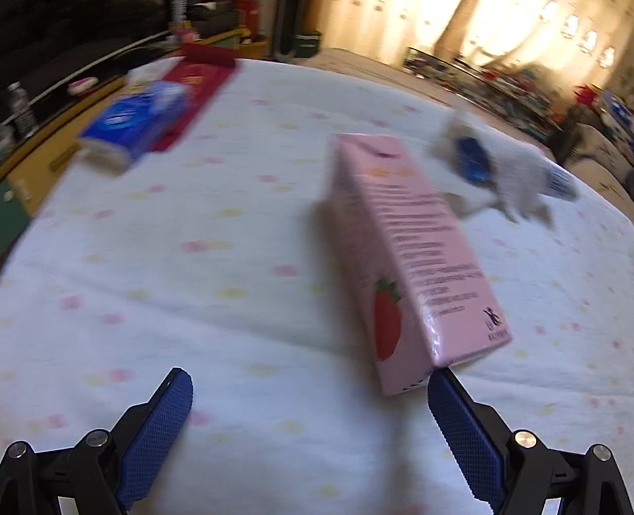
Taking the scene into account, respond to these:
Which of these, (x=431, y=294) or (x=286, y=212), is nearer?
(x=431, y=294)

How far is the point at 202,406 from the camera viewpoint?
10.5cm

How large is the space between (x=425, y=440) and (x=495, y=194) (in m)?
0.176

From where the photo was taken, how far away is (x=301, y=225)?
0.164m

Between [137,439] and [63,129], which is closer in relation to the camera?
[137,439]

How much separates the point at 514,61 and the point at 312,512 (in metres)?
2.866

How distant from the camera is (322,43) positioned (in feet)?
7.323

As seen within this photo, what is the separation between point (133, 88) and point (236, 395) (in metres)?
0.212

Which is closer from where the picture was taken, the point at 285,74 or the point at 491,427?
the point at 491,427

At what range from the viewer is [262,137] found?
0.655 ft

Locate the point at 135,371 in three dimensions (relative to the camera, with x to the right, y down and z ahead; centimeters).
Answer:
(-7.4, 4.5, 10.7)

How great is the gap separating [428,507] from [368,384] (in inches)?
2.42

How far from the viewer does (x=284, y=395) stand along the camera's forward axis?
0.114m

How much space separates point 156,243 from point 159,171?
2.28 inches

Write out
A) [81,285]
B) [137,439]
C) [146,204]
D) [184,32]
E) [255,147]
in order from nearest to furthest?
[137,439], [81,285], [146,204], [255,147], [184,32]

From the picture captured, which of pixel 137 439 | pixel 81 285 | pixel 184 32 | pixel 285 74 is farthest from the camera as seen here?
pixel 184 32

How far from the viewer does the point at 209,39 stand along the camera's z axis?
1.361 m

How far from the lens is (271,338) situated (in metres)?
0.126

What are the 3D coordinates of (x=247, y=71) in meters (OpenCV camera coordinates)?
(-0.056, -0.158, 0.228)

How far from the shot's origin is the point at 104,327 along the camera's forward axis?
11.4cm

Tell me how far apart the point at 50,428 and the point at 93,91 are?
1366mm

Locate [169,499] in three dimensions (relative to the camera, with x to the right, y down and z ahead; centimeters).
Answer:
(-5.4, 8.7, 8.1)

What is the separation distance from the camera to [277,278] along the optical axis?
0.470ft
